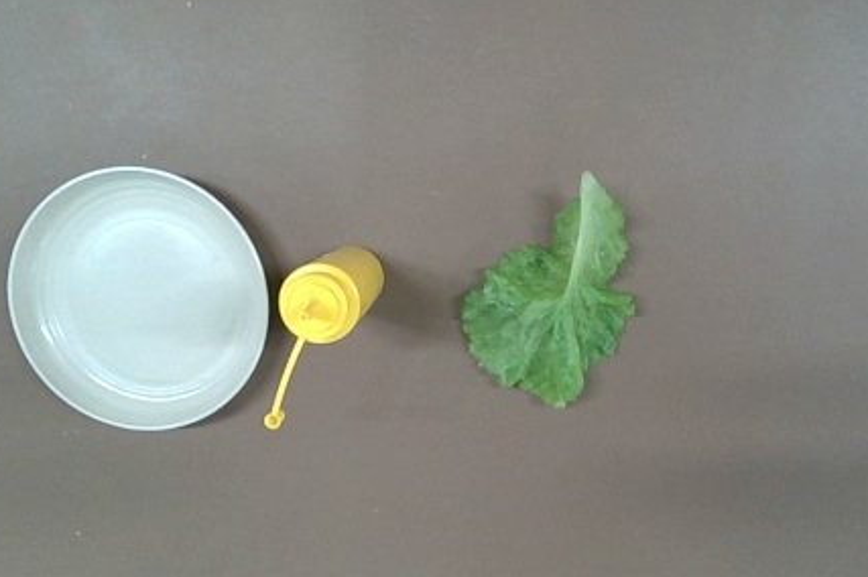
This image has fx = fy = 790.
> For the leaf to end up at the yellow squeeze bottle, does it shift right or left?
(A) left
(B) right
A
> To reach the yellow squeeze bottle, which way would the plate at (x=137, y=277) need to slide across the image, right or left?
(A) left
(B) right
B
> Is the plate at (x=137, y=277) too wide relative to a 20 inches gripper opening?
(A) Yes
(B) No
B
